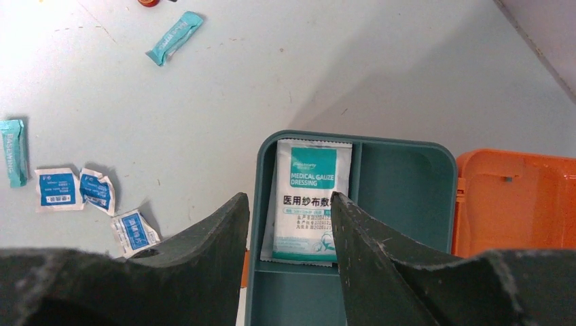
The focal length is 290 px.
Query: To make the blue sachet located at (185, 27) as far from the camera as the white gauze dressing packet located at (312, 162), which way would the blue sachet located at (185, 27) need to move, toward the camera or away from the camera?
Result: Toward the camera
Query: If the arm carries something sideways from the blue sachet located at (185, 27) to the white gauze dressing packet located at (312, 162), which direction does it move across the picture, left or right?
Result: Right
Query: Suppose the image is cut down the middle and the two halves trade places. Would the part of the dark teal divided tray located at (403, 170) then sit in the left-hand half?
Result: Yes
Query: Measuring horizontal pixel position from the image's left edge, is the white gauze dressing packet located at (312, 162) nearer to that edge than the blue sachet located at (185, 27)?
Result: No
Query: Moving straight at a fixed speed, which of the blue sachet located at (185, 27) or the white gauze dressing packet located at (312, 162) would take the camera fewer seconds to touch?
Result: The white gauze dressing packet
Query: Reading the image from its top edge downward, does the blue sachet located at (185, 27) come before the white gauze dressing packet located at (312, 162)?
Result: Yes
